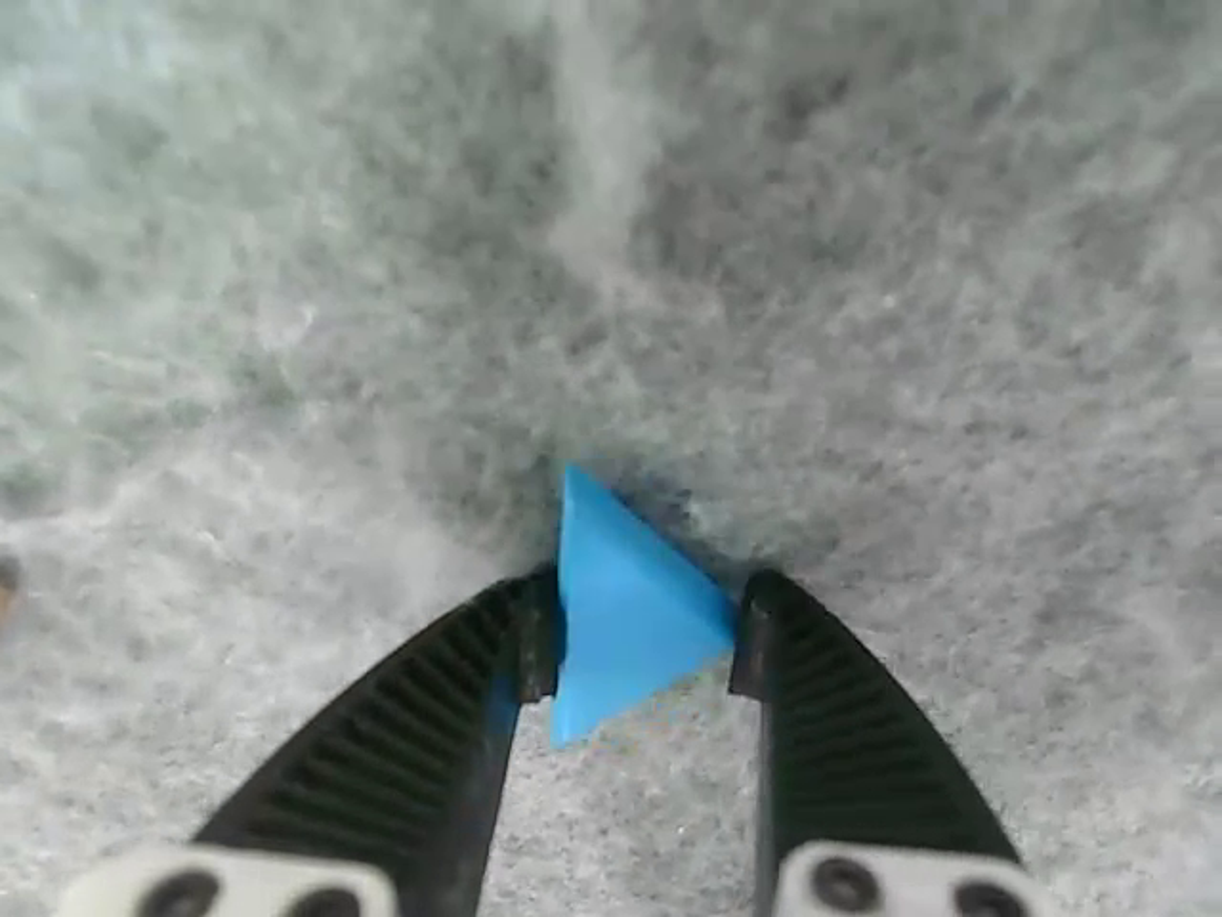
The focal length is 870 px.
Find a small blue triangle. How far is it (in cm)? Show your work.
Location: (631, 608)
Opposite edges: (559, 605), (733, 612)
Apparent span = sqrt((733 - 559)^2 + (612 - 605)^2) = 174 px
Real span ≈ 2.4 cm
Depth = focal length * real span / apparent span = 870 * 2.4 / 174 = 12.0 cm
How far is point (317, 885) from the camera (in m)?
0.072
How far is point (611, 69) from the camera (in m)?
0.081
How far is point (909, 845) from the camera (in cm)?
7.9
